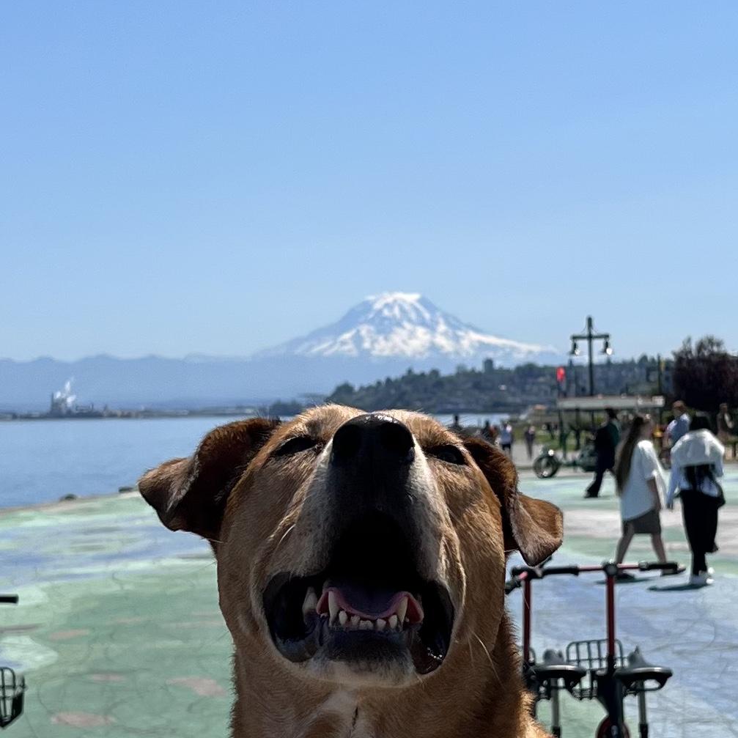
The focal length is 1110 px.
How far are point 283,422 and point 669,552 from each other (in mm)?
11493

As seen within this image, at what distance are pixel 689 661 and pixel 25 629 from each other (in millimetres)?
5900

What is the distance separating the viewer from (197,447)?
3598mm

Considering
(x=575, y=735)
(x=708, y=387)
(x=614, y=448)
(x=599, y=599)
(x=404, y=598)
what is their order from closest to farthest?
1. (x=404, y=598)
2. (x=575, y=735)
3. (x=599, y=599)
4. (x=614, y=448)
5. (x=708, y=387)

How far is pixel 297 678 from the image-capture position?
3078 mm

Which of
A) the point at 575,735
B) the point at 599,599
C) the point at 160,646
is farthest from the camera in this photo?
the point at 599,599

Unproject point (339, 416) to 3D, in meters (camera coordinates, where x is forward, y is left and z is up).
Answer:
(3.57, 0.09, -0.15)

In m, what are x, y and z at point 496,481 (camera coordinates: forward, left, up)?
(3.78, -0.43, -0.38)

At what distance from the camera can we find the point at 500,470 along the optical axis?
3767mm

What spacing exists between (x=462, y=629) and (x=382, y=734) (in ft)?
1.22

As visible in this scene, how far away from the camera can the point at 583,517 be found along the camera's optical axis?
18.4m

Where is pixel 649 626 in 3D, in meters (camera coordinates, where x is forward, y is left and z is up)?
(9.71, -2.44, -2.25)

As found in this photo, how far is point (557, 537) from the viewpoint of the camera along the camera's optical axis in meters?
3.73

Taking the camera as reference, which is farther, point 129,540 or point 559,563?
point 129,540

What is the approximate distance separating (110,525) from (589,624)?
11.3m

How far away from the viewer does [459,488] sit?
3387mm

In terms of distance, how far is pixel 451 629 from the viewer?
3.09m

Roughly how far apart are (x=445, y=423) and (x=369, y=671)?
50.8 inches

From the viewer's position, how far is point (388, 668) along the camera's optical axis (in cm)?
284

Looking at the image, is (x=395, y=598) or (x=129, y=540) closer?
(x=395, y=598)

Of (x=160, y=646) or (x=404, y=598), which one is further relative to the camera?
(x=160, y=646)

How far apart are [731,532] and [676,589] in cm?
511

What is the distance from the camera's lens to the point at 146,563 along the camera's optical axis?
46.6ft
